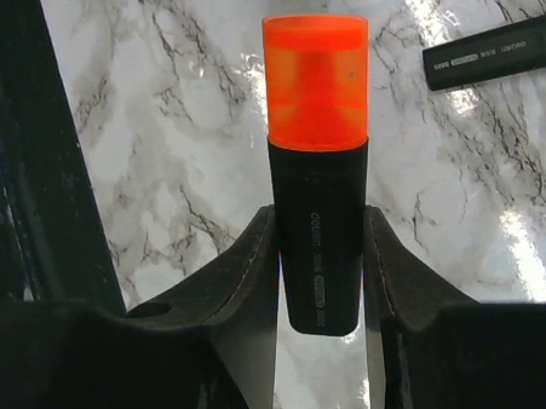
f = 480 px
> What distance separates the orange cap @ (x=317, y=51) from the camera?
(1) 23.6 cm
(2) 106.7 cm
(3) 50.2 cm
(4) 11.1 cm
(4) 11.1 cm
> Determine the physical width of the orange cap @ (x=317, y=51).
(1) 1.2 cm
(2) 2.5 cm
(2) 2.5 cm
